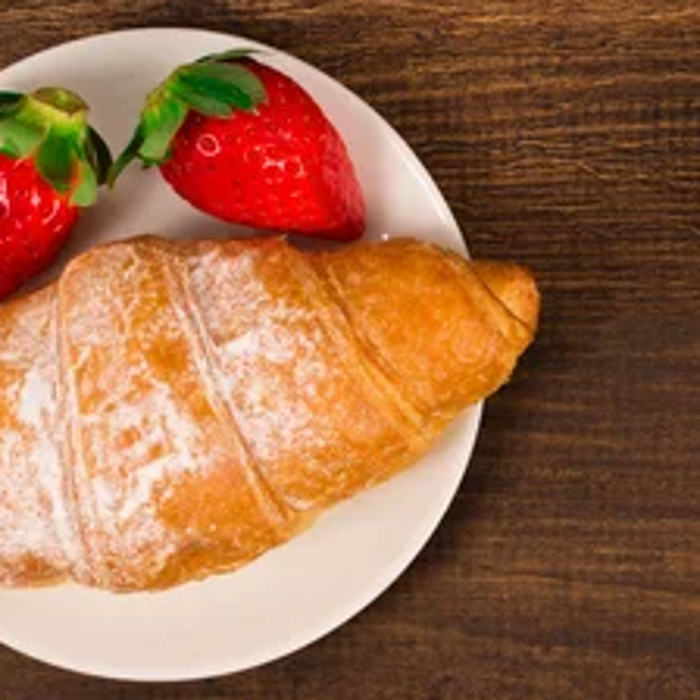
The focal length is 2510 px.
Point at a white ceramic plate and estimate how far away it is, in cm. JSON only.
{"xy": [148, 204], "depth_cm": 55.9}
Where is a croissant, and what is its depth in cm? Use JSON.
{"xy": [173, 407], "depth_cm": 52.2}
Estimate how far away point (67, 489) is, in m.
0.525
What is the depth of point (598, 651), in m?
0.575
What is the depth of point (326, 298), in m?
0.529
